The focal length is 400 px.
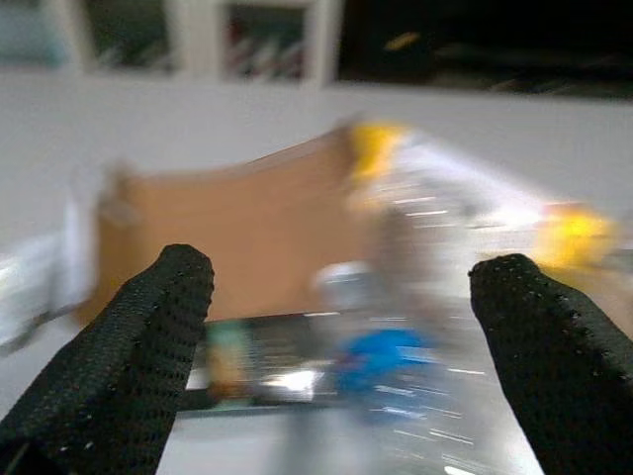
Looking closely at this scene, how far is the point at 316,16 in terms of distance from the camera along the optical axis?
963 mm

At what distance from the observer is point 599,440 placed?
0.06 m

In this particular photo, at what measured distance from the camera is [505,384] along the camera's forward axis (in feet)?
0.28

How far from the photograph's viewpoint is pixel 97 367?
0.06m

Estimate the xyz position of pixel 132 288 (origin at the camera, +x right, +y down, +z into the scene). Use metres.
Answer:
(-0.034, 0.010, 0.074)

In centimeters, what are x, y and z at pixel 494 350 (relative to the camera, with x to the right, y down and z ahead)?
(4.1, 2.7, 9.1)

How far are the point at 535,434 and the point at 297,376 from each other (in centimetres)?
12.8

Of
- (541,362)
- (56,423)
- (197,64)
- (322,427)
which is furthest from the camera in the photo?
(197,64)

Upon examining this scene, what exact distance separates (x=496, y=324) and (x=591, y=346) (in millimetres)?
27

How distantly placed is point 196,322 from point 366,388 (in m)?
0.12

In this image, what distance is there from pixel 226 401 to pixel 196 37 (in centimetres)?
100.3

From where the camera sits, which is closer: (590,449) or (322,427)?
(590,449)

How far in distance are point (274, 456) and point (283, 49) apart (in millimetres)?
1042

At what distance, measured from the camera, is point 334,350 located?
192 mm

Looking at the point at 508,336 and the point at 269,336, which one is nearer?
the point at 508,336

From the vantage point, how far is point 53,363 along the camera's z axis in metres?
0.06

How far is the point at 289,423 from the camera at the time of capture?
0.18 m

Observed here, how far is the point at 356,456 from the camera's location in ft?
0.56

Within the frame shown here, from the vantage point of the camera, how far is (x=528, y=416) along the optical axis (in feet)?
0.25

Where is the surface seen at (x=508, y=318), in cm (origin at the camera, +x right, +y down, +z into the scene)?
(4.2, 1.8, 8.4)

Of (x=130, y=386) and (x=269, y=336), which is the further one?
(x=269, y=336)

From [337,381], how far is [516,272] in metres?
0.12

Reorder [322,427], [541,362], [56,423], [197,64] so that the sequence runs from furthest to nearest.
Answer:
[197,64] → [322,427] → [541,362] → [56,423]
